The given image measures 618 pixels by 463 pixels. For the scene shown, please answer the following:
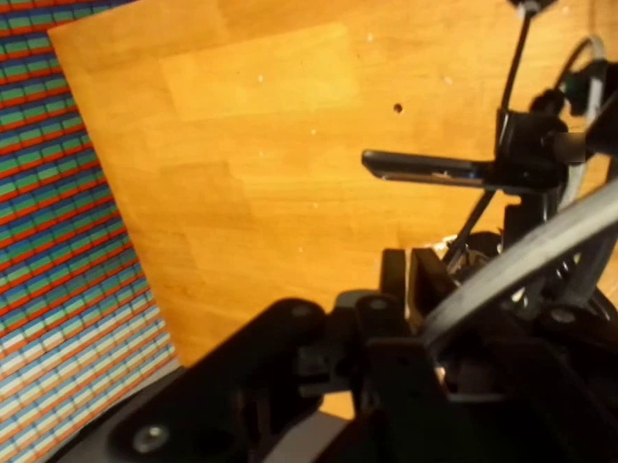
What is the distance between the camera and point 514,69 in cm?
40.9

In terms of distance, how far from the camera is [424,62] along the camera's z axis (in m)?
0.45

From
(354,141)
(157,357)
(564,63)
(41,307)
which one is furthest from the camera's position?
(157,357)

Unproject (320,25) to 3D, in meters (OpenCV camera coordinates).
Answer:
(0.012, -0.200, 0.495)

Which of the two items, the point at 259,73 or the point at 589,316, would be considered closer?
the point at 589,316

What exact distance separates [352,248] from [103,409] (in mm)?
634

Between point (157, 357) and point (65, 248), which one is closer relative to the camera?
point (65, 248)

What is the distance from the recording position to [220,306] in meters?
0.81

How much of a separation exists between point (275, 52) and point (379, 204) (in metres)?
0.20

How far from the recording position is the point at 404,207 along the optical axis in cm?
52.9

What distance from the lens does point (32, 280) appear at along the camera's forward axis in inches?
32.46

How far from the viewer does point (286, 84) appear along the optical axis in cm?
54.9

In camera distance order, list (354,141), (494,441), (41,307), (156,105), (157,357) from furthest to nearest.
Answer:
(157,357)
(41,307)
(156,105)
(354,141)
(494,441)

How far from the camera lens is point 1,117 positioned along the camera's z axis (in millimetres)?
765

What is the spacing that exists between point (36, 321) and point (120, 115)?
36.9cm

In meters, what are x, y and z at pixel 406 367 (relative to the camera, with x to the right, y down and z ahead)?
(0.018, 0.025, 0.094)

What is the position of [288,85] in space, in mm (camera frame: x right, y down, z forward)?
(-21, -157, 548)

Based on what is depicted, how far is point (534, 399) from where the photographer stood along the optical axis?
8.6 cm

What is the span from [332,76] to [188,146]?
10.13 inches

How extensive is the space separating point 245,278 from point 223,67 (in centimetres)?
29.8

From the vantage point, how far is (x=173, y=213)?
77.4 centimetres

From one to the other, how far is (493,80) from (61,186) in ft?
2.28
